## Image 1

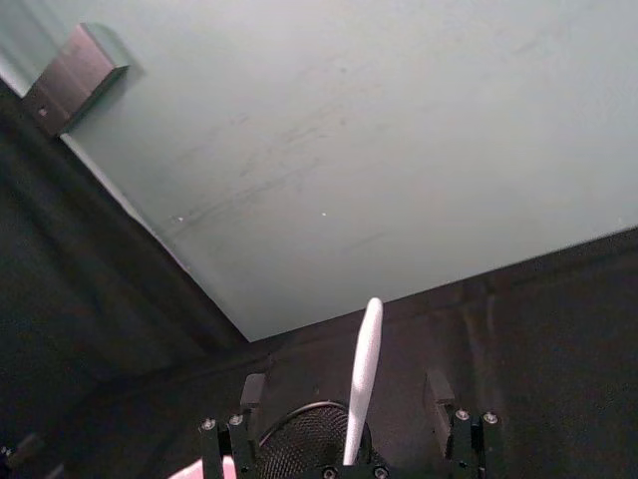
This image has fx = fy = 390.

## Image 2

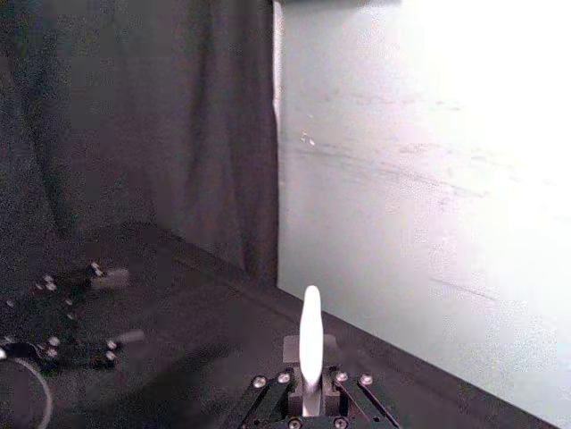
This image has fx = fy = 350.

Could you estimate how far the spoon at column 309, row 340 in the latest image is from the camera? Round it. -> 14 cm
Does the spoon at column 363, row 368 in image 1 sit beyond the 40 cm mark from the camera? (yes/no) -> no
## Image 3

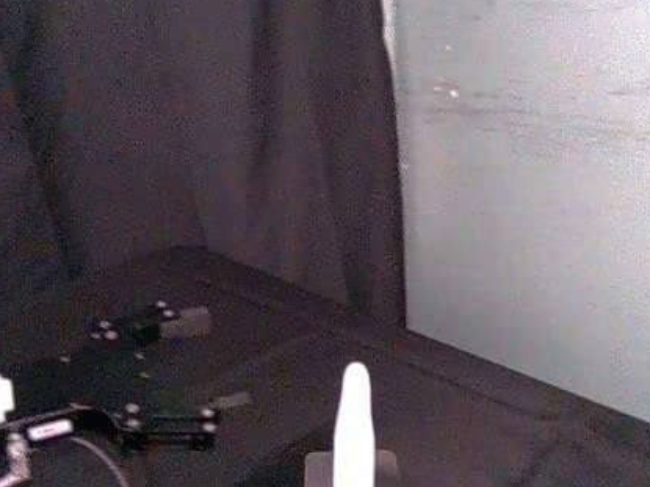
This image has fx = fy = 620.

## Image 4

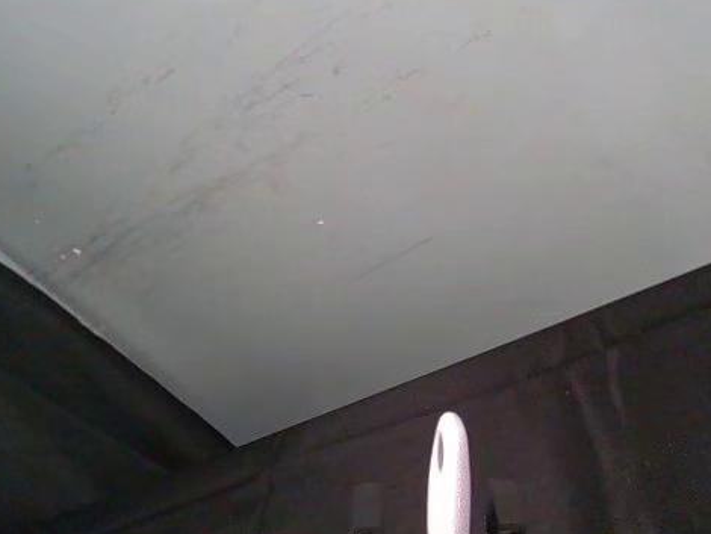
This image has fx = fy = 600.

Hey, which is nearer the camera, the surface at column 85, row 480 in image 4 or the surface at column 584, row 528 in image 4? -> the surface at column 584, row 528 in image 4
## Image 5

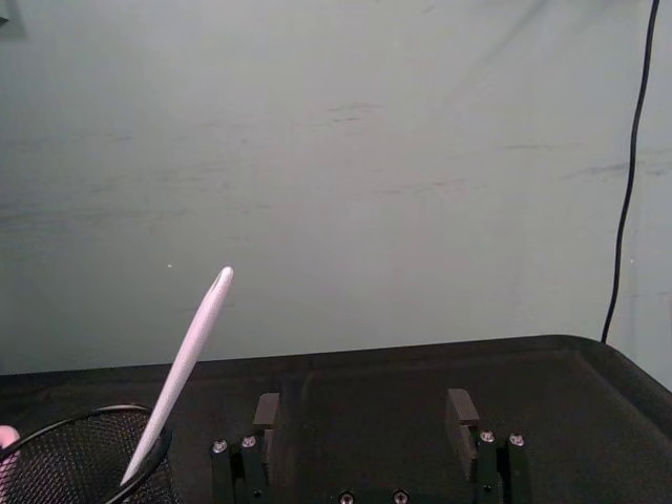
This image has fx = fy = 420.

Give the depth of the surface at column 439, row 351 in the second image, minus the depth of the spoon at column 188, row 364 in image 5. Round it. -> 55 cm
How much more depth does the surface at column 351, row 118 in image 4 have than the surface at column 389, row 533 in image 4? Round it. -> 30 cm
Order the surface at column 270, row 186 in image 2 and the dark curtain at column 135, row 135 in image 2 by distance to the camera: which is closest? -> the dark curtain at column 135, row 135 in image 2
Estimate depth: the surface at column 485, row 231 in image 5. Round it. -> 75 cm
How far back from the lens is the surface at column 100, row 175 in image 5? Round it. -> 74 cm
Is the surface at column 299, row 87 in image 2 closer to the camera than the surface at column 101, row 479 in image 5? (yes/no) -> no
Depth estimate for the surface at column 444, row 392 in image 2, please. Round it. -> 38 cm
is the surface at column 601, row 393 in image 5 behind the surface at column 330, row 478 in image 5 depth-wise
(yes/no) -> yes
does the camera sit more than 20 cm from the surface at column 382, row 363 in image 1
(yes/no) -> yes
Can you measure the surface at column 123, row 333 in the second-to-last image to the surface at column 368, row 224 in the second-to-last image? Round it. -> 44 cm
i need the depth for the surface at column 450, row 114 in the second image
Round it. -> 61 cm
